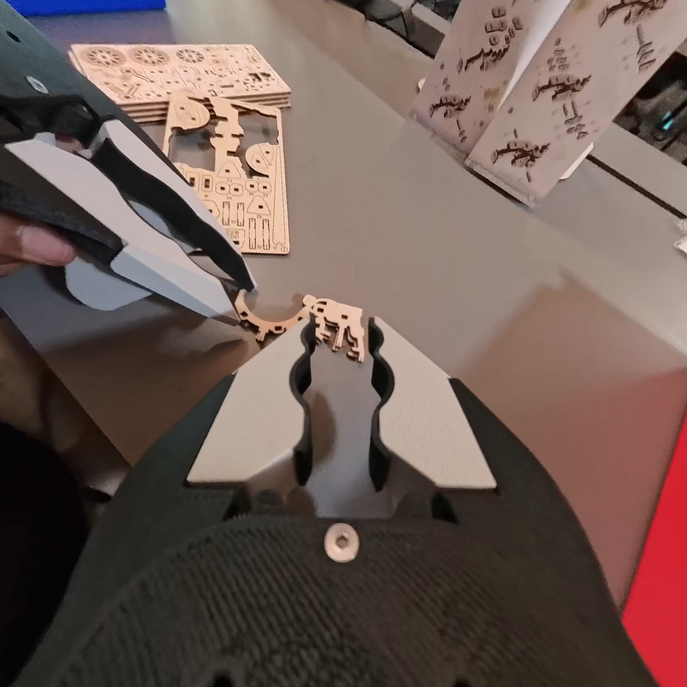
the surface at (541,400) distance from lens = 0.200 metres.
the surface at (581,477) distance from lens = 0.179 metres.
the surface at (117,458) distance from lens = 0.152 metres.
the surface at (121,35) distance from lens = 0.291 metres.
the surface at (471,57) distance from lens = 0.280 metres.
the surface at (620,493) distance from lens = 0.180 metres.
